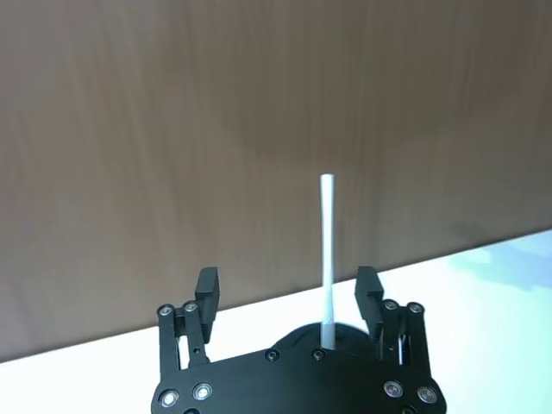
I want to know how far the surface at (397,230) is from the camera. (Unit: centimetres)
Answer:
Estimated at 44.0 cm.
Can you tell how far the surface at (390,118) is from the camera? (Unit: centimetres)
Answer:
The camera is 37.1 cm from the surface at (390,118).
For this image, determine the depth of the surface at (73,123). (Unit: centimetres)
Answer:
28.1 cm.
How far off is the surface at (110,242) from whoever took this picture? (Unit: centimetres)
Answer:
Looks like 33.1 cm.
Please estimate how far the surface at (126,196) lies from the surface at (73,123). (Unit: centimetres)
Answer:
Somewhere around 7.5 cm.
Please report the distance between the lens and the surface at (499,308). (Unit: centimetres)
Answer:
38.0 cm.
